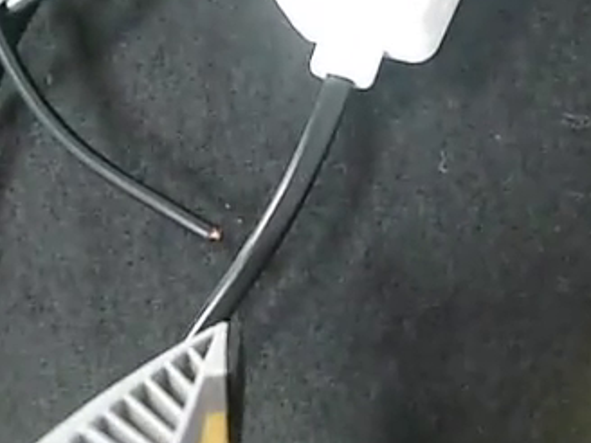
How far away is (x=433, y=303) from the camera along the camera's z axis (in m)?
0.144

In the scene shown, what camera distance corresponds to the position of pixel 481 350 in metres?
0.140

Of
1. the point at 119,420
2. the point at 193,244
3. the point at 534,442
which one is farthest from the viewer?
the point at 193,244

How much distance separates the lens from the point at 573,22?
14.6cm

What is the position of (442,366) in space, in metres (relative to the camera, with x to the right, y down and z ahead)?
(0.025, 0.025, 0.142)

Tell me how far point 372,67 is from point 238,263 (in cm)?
4.2

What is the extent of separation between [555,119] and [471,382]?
0.157ft

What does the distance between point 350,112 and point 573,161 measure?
41 millimetres

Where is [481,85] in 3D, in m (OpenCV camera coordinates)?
(0.033, -0.024, 0.148)

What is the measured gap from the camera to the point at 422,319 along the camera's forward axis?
144 mm

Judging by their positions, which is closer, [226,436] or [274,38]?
[226,436]

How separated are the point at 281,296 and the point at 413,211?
2.9cm

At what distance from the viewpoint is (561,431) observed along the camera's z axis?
135 millimetres

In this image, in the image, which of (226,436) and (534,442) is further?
(534,442)

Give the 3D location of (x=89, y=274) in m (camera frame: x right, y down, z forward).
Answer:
(-0.042, 0.011, 0.164)

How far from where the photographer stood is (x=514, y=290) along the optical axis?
14.1 centimetres

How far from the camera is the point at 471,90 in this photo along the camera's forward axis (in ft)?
0.488

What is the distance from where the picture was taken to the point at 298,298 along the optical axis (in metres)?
0.151

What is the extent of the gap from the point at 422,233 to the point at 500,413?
3.3 cm

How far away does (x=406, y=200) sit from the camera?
0.487ft

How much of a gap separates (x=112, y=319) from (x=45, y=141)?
0.041 meters

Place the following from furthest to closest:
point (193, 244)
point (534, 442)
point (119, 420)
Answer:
1. point (193, 244)
2. point (534, 442)
3. point (119, 420)

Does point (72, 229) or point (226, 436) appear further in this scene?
point (72, 229)
